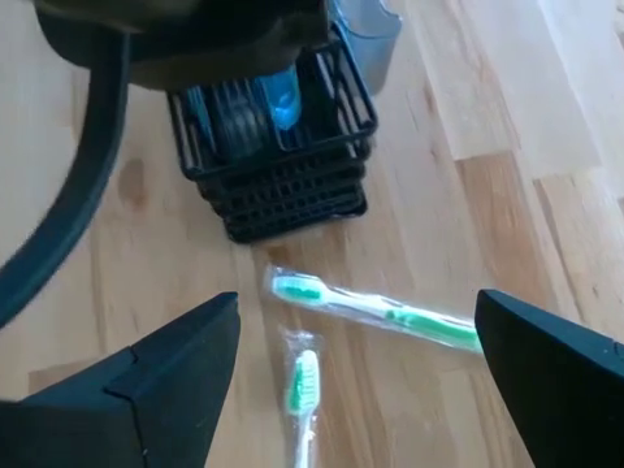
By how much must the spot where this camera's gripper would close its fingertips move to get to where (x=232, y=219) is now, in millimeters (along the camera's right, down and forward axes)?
(-54, -26, 106)

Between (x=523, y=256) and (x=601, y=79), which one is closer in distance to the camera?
(x=523, y=256)

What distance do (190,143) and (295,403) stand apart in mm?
137

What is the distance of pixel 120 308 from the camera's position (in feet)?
0.79

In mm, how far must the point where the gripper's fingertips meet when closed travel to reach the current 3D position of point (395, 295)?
133

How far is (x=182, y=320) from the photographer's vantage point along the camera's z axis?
0.285ft

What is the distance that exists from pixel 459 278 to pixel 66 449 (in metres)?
0.22

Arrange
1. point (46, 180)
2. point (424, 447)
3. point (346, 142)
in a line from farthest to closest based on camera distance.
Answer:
point (46, 180) → point (424, 447) → point (346, 142)

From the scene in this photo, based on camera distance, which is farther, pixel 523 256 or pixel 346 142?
pixel 523 256

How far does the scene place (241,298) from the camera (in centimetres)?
24.0

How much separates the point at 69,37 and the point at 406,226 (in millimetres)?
193

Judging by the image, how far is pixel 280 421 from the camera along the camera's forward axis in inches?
8.74

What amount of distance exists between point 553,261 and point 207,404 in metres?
0.22

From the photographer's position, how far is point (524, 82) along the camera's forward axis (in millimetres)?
269

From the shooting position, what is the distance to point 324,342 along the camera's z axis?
0.23 meters

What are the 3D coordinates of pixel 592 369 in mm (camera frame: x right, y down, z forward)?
(45, 22, 66)

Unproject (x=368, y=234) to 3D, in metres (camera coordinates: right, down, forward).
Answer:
(0.033, 0.000, 0.247)

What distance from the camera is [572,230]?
24.2 cm

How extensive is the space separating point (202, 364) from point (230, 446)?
16.5 cm

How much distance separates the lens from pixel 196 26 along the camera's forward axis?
95mm

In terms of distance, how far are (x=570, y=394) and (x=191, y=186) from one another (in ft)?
0.75

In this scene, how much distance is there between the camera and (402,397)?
22.2cm

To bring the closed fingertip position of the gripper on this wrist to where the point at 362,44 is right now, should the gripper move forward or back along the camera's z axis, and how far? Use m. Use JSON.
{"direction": "forward", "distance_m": 0.064}

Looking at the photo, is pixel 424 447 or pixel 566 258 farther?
pixel 566 258

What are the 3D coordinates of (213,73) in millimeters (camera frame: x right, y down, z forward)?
(-25, -40, 107)

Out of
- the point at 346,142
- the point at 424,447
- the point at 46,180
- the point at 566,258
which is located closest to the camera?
the point at 346,142

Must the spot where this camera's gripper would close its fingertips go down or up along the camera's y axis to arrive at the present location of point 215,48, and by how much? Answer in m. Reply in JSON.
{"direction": "up", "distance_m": 0.061}
